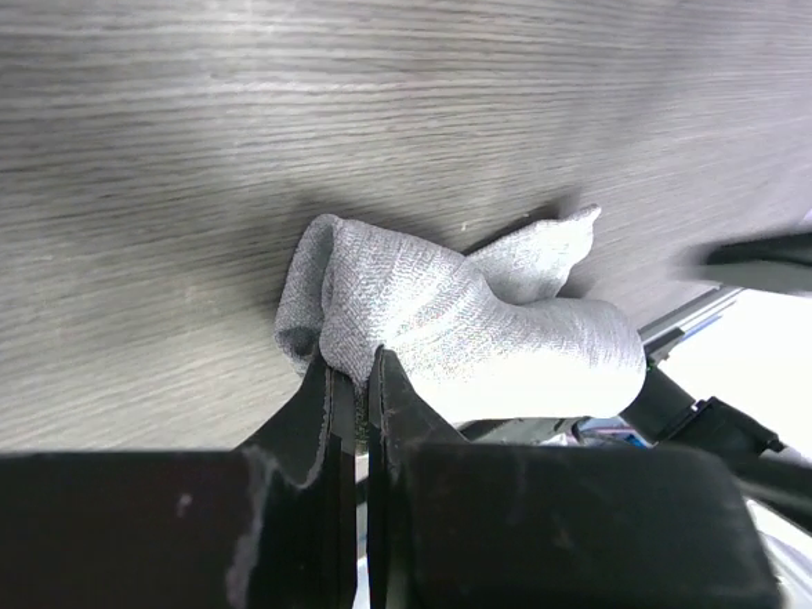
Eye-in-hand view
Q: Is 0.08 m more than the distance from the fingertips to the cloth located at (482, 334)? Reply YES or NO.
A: YES
